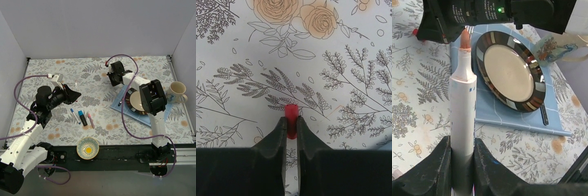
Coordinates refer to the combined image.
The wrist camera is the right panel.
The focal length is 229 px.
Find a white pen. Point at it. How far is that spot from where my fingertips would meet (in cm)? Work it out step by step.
Where the fingertips would meet: pixel (462, 142), depth ≈ 14.9 cm
White pen: pixel (462, 107), depth ≈ 10.4 cm
Ahead = object depth − fingertip depth = 10.4 − 14.9 = -4.5 cm
Right of the fingertips ≈ 0.0 cm
Down from the fingertips ≈ -2.1 cm
Straight-line distance = √(ahead² + right² + down²) = √((-4.5)² + 0.0² + (-2.1)²) = 5.0 cm
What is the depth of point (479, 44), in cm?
52.7
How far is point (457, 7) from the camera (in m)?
0.354
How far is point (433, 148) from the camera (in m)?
0.395
